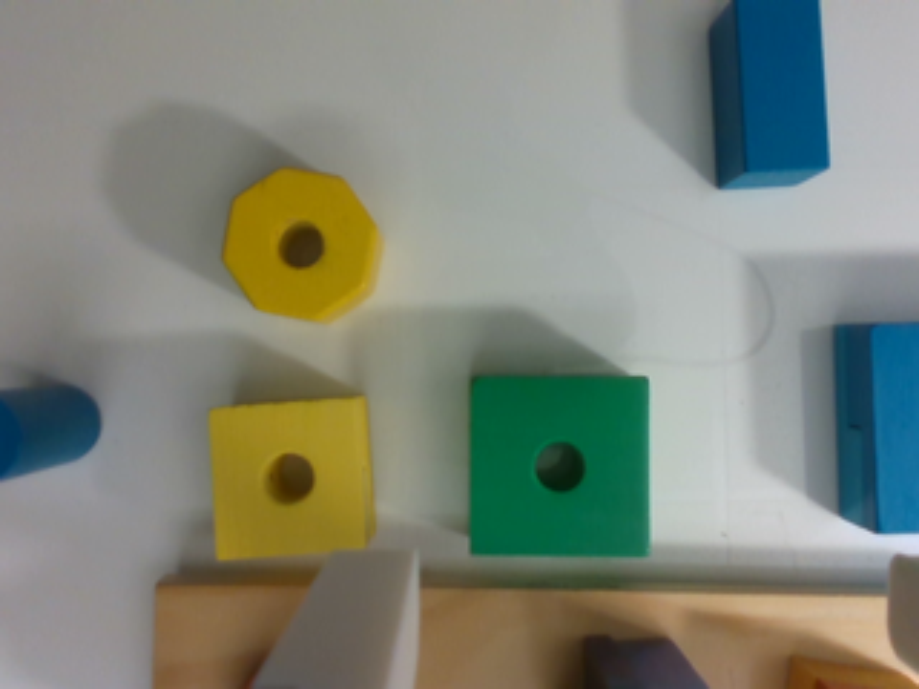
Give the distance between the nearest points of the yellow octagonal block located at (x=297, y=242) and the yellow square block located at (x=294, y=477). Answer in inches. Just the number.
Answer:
1
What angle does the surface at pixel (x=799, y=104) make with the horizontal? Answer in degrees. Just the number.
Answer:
1
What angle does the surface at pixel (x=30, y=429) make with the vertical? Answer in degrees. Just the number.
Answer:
3
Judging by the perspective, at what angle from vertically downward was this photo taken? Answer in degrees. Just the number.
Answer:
1
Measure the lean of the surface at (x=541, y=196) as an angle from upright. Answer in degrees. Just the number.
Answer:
90
